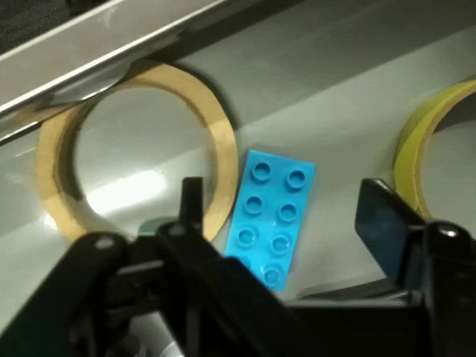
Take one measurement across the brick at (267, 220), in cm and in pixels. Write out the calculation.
Real size ≈ 4.0 cm
Edge pixels: (233, 212), (300, 228)
Apparent size = sqrt((300 - 233)^2 + (228 - 212)^2) = 69 px
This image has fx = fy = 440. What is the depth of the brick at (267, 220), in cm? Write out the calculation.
Depth = focal length * real size / apparent size = 440 * 4.0 / 69 = 25.5 cm
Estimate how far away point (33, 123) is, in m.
0.252
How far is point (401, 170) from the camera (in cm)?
24.6
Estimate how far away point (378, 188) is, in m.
0.154
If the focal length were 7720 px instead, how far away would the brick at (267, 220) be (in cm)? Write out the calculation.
Depth = focal length * real size / apparent size = 7720 * 4.0 / 69 = 447.5 cm
